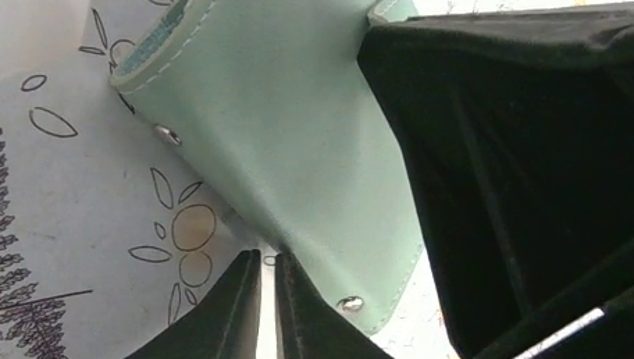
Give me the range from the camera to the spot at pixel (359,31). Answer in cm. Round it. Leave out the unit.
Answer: 15
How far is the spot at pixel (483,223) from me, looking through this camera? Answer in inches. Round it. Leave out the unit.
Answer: 5
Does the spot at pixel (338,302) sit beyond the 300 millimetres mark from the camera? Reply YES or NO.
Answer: NO.
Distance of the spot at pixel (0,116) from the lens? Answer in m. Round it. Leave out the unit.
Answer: 0.10
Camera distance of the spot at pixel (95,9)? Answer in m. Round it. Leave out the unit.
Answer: 0.11
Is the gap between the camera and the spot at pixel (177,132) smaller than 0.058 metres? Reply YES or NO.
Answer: NO.
